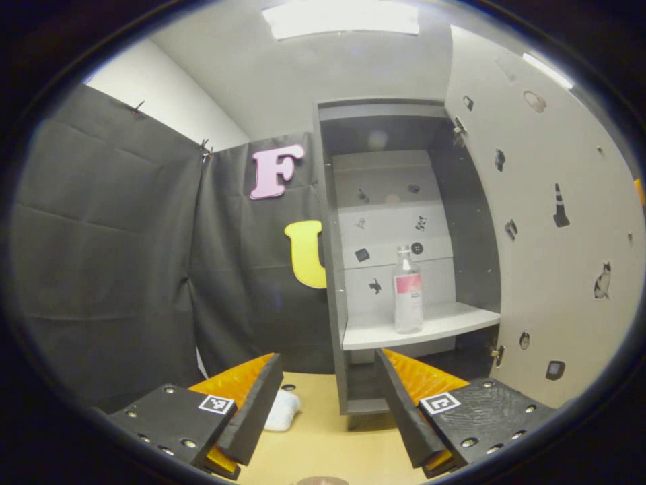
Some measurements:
the depth at the grey cabinet at pixel (329, 269)? roughly 386mm
What is the distance between the camera and pixel (274, 120)? roughly 2309mm
Taking 200mm as the threshold, is pixel (346, 349) beyond it from the camera? Answer yes or no. yes
Work out whether pixel (318, 125) or pixel (365, 322) is the more distant one. pixel (365, 322)
How far off is pixel (312, 196) from whoever took this picture? roughly 981mm
Let me know the depth of pixel (327, 375). roughly 769mm
depth of pixel (456, 299) roughly 575mm
